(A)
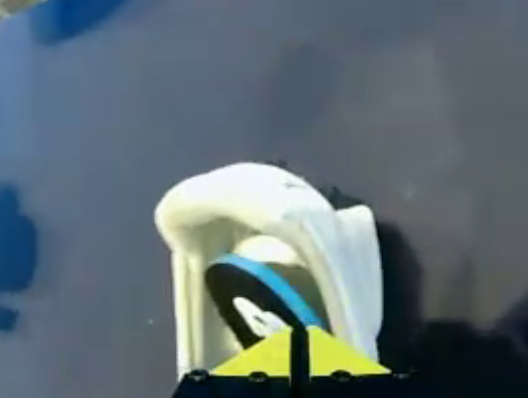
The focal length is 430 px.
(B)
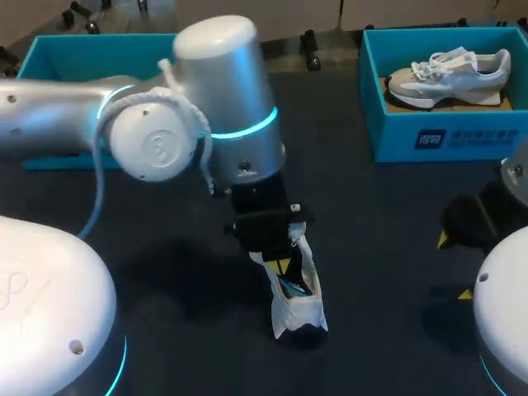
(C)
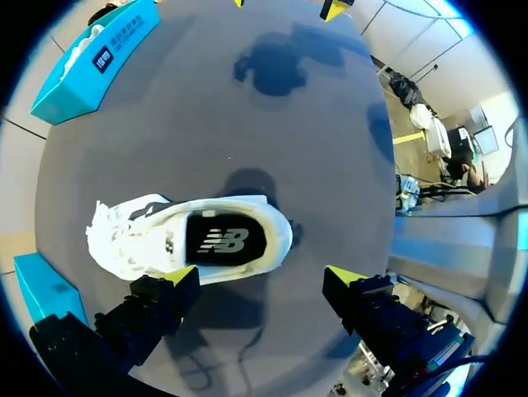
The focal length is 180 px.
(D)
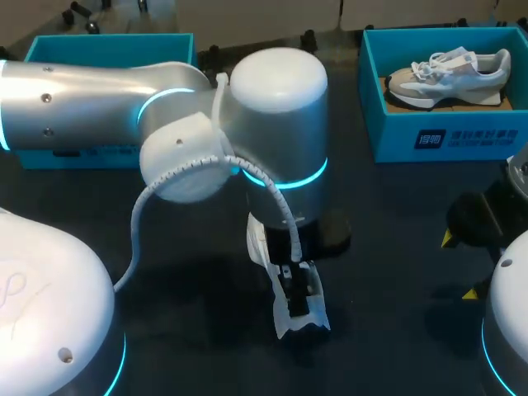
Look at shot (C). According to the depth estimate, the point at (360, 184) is 26 centimetres from the camera.
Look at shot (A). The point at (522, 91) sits 22 centimetres from the camera.
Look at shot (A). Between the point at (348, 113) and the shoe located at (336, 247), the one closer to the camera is the shoe located at (336, 247).
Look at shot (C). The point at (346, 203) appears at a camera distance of 25 centimetres.
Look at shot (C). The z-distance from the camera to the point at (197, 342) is 21 centimetres.
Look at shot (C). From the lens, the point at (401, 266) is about 46 centimetres away.
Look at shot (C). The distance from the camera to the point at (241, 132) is 24 centimetres.
